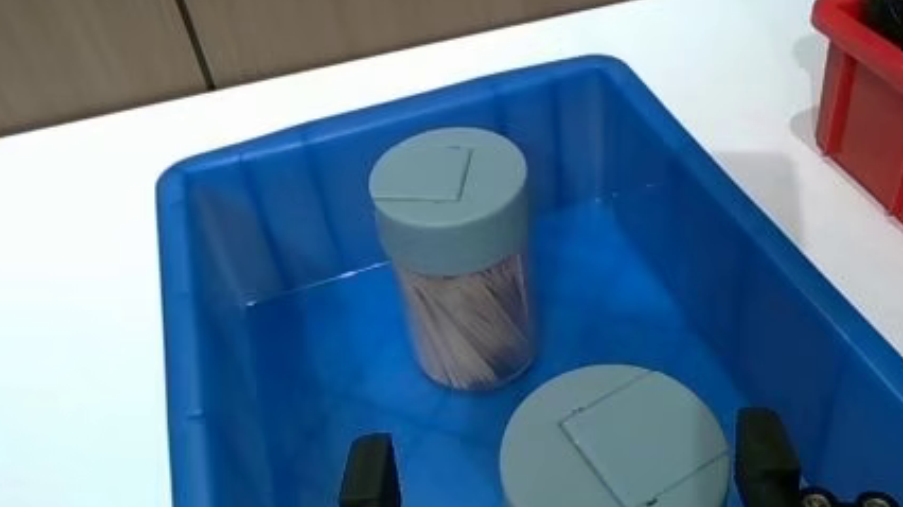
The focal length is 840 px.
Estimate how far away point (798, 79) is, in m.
0.438
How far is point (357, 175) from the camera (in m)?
0.306
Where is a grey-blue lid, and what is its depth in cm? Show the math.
Location: (450, 187)
Endpoints: (377, 205), (527, 197)
Size in the image = sqrt((527 - 377)^2 + (205 - 197)^2) = 150 px
Physical size: about 4.3 cm
Distance = focal length * physical size / size in the image = 840 * 4.3 / 150 = 24.1 cm
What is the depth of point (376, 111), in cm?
30.1
